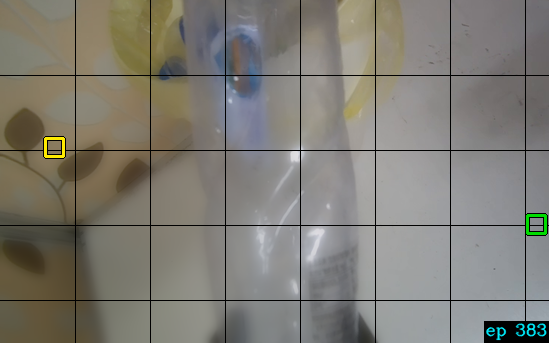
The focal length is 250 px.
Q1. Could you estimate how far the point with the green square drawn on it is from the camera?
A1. Roughly 30.5 centimeters

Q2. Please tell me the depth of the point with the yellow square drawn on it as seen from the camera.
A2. Roughly 47.3 centimeters

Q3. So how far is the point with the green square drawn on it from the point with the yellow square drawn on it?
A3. Roughly 76.7 centimeters

